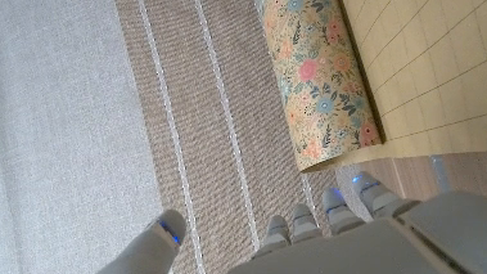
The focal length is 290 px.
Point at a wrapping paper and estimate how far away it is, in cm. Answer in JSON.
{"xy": [329, 116], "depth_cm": 32.7}
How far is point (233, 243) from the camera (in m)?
0.519
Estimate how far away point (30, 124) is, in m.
0.599
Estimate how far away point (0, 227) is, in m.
0.595
